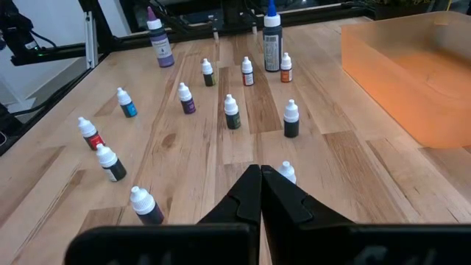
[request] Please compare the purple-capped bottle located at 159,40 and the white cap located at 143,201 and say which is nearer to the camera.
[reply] white cap
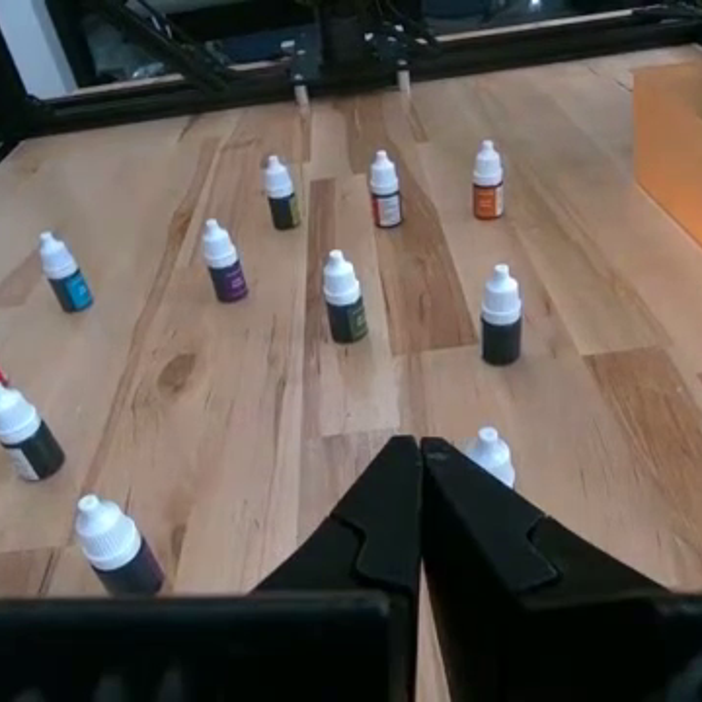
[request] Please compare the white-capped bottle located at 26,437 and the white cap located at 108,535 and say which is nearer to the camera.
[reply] white cap
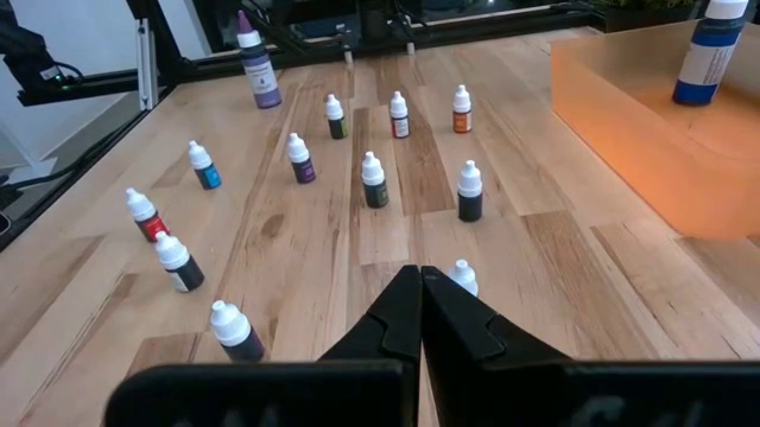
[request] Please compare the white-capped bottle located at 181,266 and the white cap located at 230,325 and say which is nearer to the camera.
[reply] white cap
